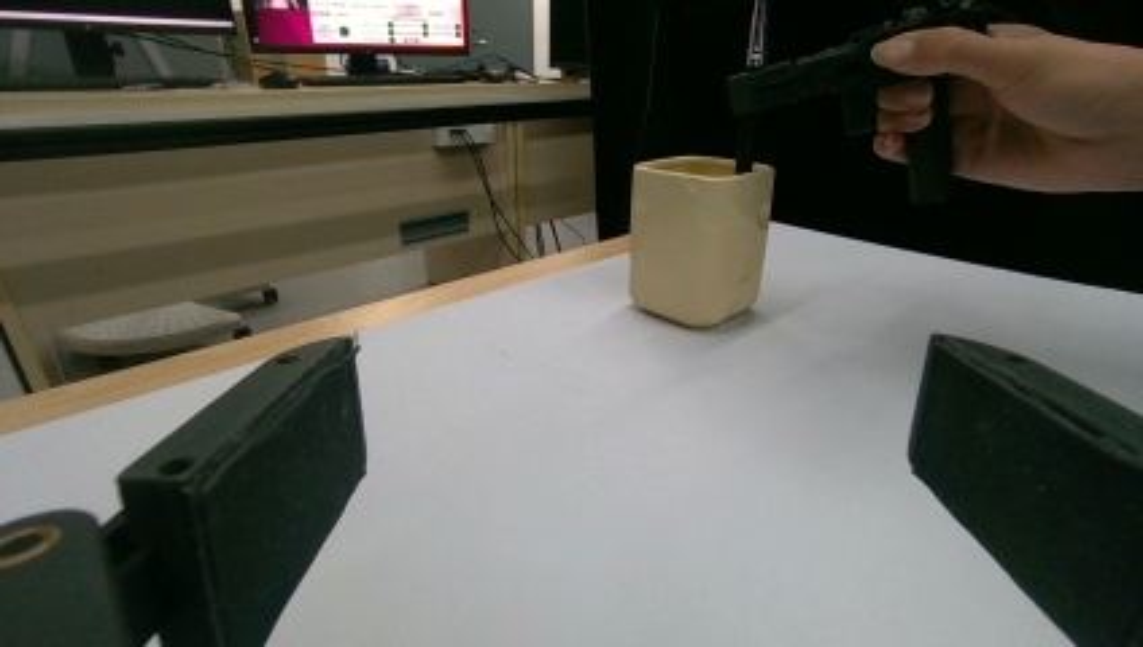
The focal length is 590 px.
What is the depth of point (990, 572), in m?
0.22
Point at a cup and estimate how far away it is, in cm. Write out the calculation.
Position in the image: (699, 206)
Edges: (630, 235), (764, 248)
Span in pixels = √((764 - 630)² + (248 - 235)²) = 135 px
Real span ≈ 9.6 cm
Distance from the camera = focal length · real span / span in pixels = 590 · 9.6 / 135 = 42.0 cm
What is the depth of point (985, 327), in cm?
42.6
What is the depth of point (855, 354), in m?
0.39
